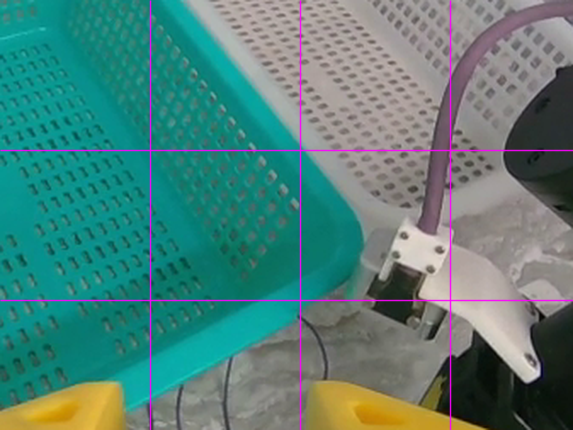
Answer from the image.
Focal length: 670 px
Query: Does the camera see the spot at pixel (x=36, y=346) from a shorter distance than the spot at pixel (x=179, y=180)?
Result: Yes.
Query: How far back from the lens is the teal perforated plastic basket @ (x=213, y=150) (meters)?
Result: 0.404 metres.
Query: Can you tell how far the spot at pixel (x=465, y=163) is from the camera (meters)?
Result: 0.544 metres.
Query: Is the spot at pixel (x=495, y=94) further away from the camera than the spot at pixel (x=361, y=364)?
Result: Yes.
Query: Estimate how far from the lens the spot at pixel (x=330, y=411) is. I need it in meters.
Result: 0.082 metres.
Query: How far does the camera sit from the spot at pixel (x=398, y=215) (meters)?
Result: 0.358 metres.
